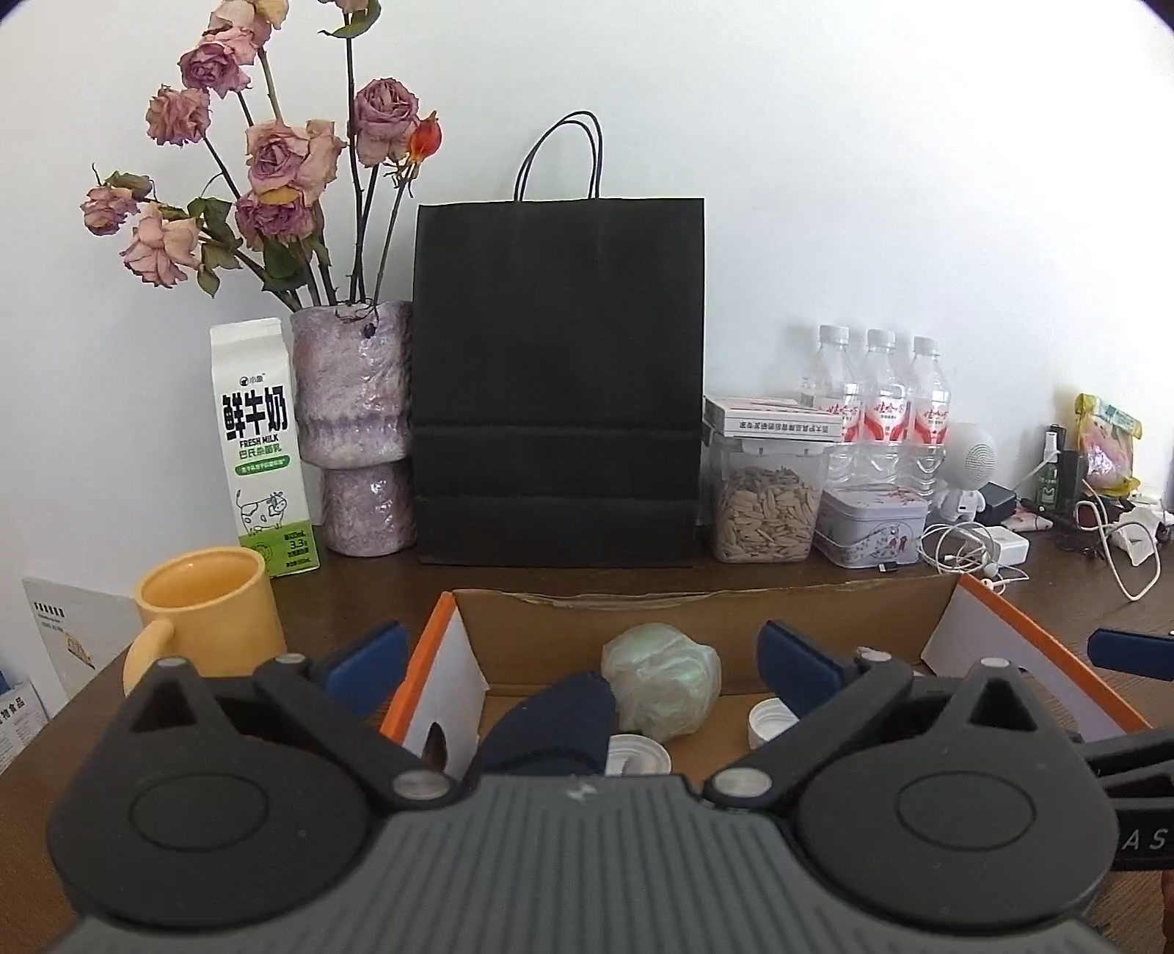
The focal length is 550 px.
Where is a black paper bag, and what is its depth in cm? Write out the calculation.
Position in the image: (558, 382)
Endpoints: (413, 337), (703, 342)
Apparent span = √((703 − 413)² + (342 − 337)²) = 290 px
Physical span ≈ 25.0 cm
Distance from the camera = focal length × physical span ÷ apparent span = 550 × 25.0 ÷ 290 = 47.4 cm
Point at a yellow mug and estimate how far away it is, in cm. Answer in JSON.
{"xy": [210, 613], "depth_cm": 25.3}
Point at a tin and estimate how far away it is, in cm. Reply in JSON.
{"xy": [870, 525], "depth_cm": 47.0}
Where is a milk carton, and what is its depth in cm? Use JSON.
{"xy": [261, 448], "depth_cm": 42.0}
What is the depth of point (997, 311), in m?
0.539
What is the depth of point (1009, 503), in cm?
55.2
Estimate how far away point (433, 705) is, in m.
0.226
